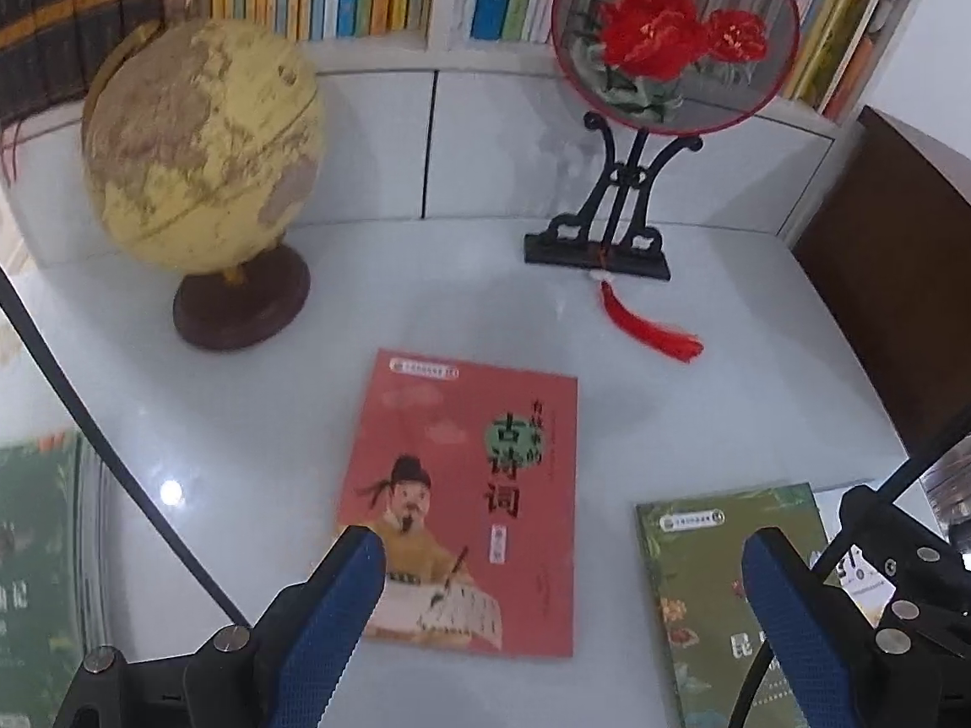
If a sensor reports each object's distance from the lens in meters, which reading would be higher, the globe or the red book?
Answer:
the red book
Which is horizontally closer to the image's right edge, the globe or the red book?
Answer:
the red book
Knock the red book into the globe: which way does the globe go on camera, right or left?
Answer:
left
If you moved straight from the lens to each object at the same pace, which trip, to the red book or the globe, would be quicker?
Answer:
the globe
